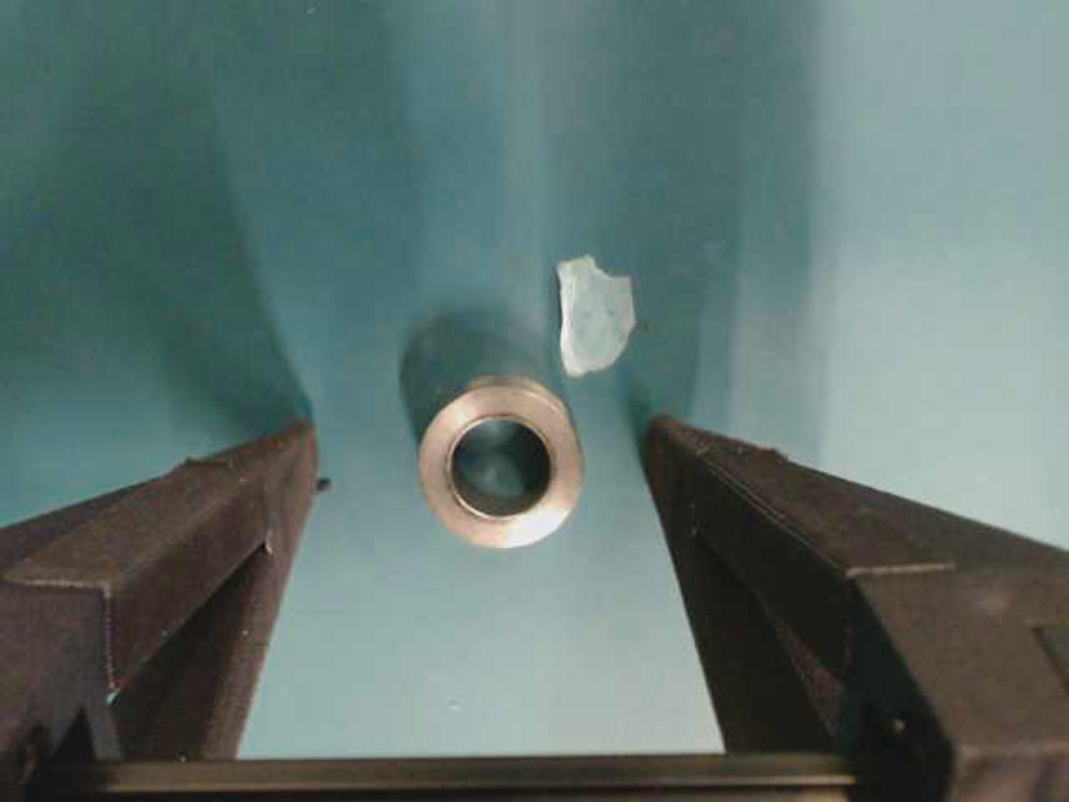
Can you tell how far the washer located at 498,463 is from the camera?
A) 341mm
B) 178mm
B) 178mm
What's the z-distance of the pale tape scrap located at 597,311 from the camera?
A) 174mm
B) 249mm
A) 174mm
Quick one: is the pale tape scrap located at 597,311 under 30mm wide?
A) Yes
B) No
A) Yes
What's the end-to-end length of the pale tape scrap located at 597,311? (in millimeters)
18mm
